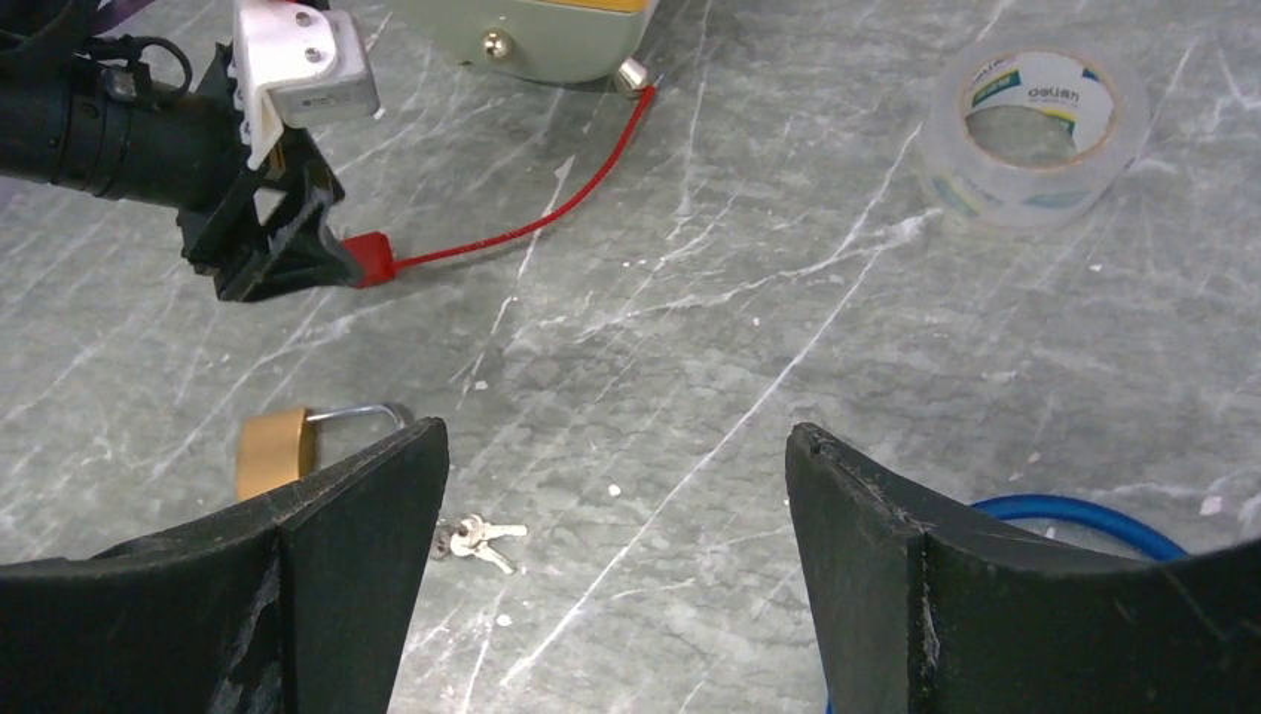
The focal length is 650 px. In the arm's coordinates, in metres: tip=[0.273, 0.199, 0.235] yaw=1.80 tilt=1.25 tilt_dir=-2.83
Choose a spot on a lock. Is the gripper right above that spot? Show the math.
Lock: pixel (277, 435)
Going straight down, the gripper lands at: (728, 534)
Error right in the picture ≈ -0.286 m
Error up in the picture ≈ 0.064 m
Picture right, in the arm's axes = (cos(yaw), sin(yaw)) = (cos(1.80), sin(1.80)) = (-0.227, 0.974)
Picture up, in the arm's axes = (-sin(yaw), cos(yaw)) = (-0.974, -0.227)
Move = error right × picture right + error up × picture up = -0.286 × (-0.227, 0.974) + 0.064 × (-0.974, -0.227) = (0.003, -0.293) m
Target = tip + move = (0.273, 0.199) + (0.003, -0.293) = (0.276, -0.094) m
Distance to move = √(0.003² + (-0.293)²) = 0.293 m
Lined up (within 0.02 m)? 0.293 ≥ 0.02, so no
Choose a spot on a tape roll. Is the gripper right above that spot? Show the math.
Tape roll: pixel (1058, 75)
Going straight down, the gripper lands at: (728, 534)
Error right in the picture ≈ 0.206 m
Error up in the picture ≈ 0.251 m
Picture right, in the arm's axes = (cos(yaw), sin(yaw)) = (cos(1.80), sin(1.80)) = (-0.227, 0.974)
Picture up, in the arm's axes = (-sin(yaw), cos(yaw)) = (-0.974, -0.227)
Move = error right × picture right + error up × picture up = 0.206 × (-0.227, 0.974) + 0.251 × (-0.974, -0.227) = (-0.291, 0.144) m
Target = tip + move = (0.273, 0.199) + (-0.291, 0.144) = (-0.018, 0.343) m
Distance to move = √((-0.291)² + 0.144²) = 0.325 m
Lined up (within 0.02 m)? 0.325 ≥ 0.02, so no
